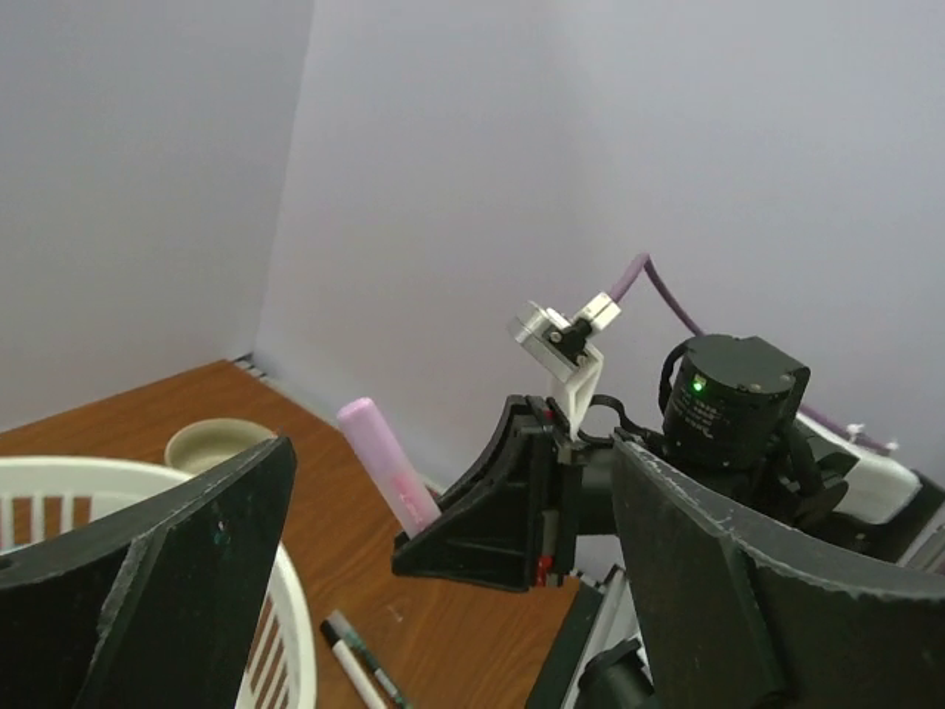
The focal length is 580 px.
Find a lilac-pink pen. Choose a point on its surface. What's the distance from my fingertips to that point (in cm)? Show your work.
Where the fingertips would meet: at (450, 454), depth: about 14.8 cm
Lilac-pink pen: at (362, 424), depth: about 30.8 cm
Ahead = object depth - fingertip depth = 30.8 - 14.8 = 16.0 cm
Right of the fingertips: about -5.6 cm
Down from the fingertips: about 1.1 cm
Distance = sqrt(ahead^2 + right^2 + down^2) = sqrt(16.0^2 + (-5.6)^2 + 1.1^2) = 17.0 cm
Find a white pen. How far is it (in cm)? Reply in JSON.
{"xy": [356, 672], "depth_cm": 58.3}
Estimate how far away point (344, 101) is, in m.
0.844
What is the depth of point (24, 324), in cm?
67.5
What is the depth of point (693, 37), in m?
0.627
